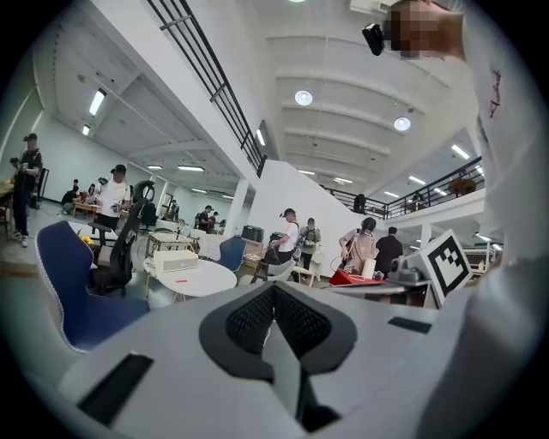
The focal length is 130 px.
Q: Is the spot at pixel (362,273) located more distant from the camera compared to the spot at pixel (225,117)? (yes/no)
A: no
Q: Does the spot at pixel (180,191) fall at a range of less than 13 meters from the camera? (yes/no)
A: yes
Q: Say the depth of the spot at pixel (263,104). Reply in plain English.
A: Seen from the camera, the spot at pixel (263,104) lies at a depth of 3.39 meters.
Q: How far does the spot at pixel (249,108) lie from the point of view of this shot? Reply in plain English.
A: The picture puts the spot at pixel (249,108) at a depth of 3.04 meters.
Q: Let me know the depth of the spot at pixel (337,128). Reply in plain English.
A: The camera's distance to the spot at pixel (337,128) comes out to 4.70 meters.
Q: Estimate the distance from the camera to the spot at pixel (292,105). Reply in plain English.
A: The z-distance from the camera to the spot at pixel (292,105) is 4.29 meters.
Q: How far is it from the spot at pixel (225,117) over to the spot at pixel (249,108)? Reply in plain English.
A: Taking depth into account, the spot at pixel (225,117) and the spot at pixel (249,108) are 1.31 meters apart.
